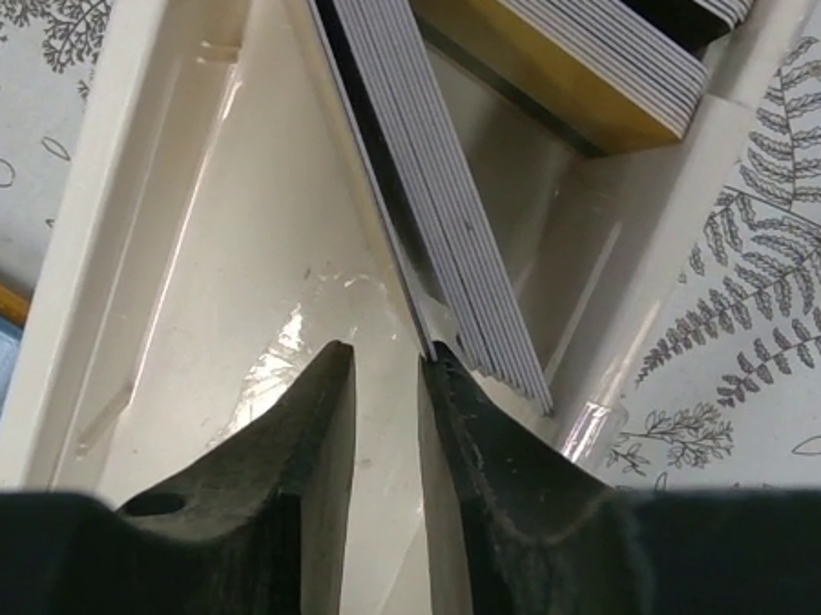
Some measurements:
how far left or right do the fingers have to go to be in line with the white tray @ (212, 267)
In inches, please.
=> 1.6 in left
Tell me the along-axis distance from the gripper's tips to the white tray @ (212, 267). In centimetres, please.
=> Approximately 3.7 cm
